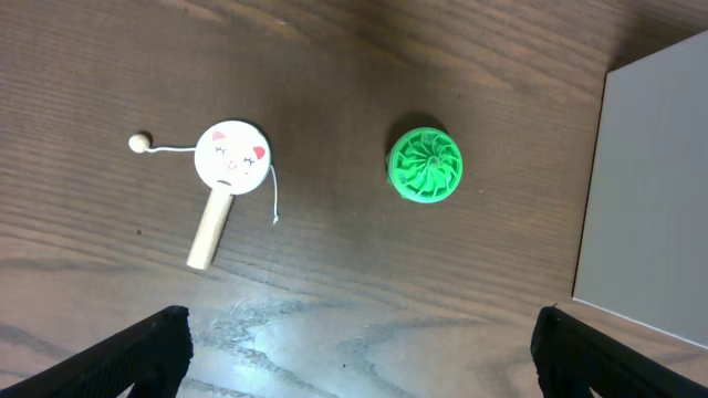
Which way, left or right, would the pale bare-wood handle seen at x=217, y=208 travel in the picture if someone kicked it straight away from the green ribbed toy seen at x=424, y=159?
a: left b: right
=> a
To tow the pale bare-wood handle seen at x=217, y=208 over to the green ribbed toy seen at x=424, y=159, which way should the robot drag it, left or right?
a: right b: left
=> a
